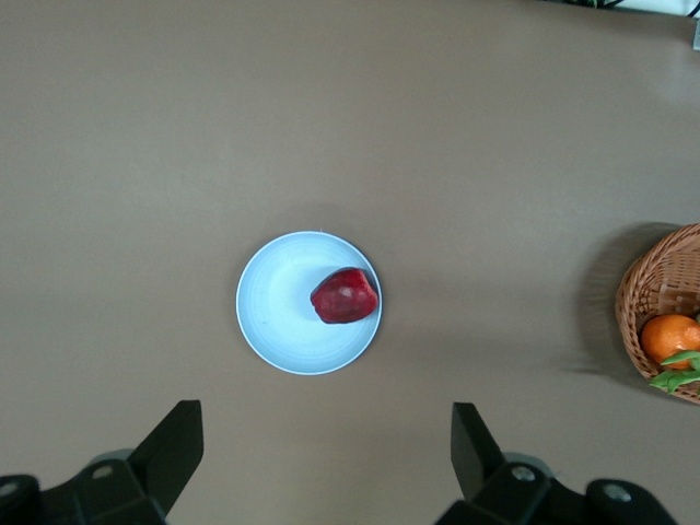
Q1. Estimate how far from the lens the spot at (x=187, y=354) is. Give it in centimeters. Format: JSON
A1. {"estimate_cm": 60.4}

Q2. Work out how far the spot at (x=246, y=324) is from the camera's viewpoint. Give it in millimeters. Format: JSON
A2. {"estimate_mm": 580}

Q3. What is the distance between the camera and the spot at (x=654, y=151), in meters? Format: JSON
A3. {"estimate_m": 0.608}

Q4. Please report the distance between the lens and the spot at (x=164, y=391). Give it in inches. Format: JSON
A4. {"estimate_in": 23.9}

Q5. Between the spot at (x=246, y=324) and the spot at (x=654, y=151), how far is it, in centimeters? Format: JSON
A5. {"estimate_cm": 63.3}

